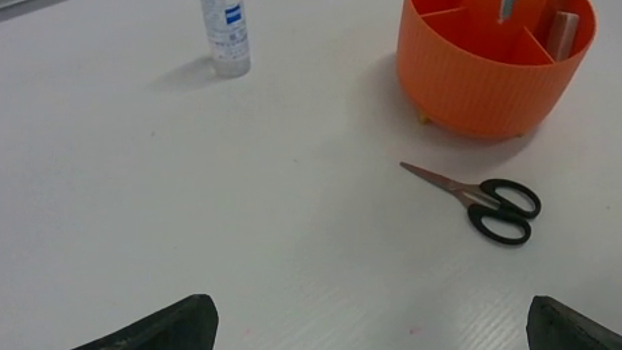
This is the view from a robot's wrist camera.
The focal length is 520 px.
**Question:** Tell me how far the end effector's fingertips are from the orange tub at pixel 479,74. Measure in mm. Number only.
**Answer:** 268

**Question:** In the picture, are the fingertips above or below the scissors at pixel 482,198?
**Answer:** below

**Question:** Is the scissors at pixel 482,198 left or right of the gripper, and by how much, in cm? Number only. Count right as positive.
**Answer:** 7.9

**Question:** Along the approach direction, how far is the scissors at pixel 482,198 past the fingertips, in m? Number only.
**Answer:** 0.210

